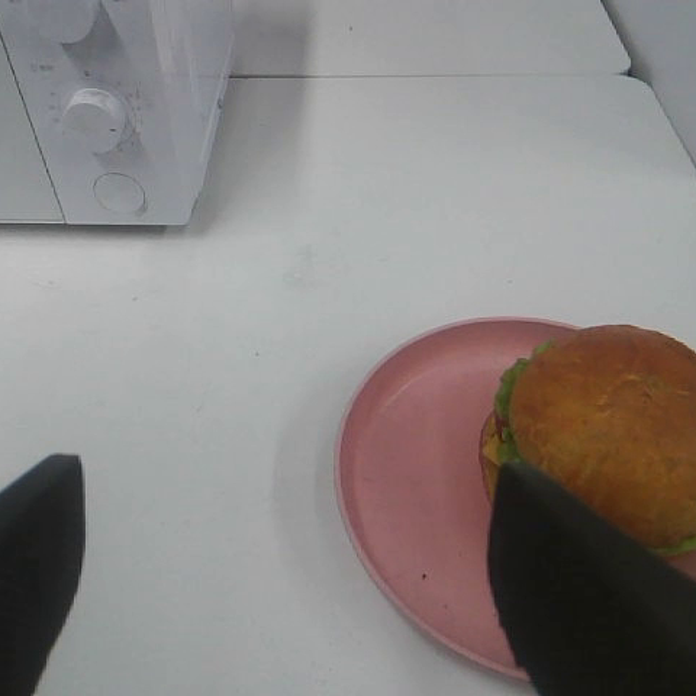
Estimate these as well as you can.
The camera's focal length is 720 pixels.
The burger: left or right of the hand?
=> right
The pink plate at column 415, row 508: left or right of the hand?
=> right
The round dial at column 96, row 119: left or right of the hand?
=> left
The round button at column 118, row 192: left or right of the hand?
=> left
Tell me how much farther the gripper must advance to line up with the round dial at column 96, row 119.
=> 14.2 inches
Wrist camera view: which way, up or down, to aim the gripper at the round dial at column 96, row 119?
=> up
How far is the pink plate in front of your fingers, counting only the gripper's forward direction?
=> 8.7 inches
Tell me whether the jaws would still fall short of the burger once pushed 3 inches along their axis.
=> yes
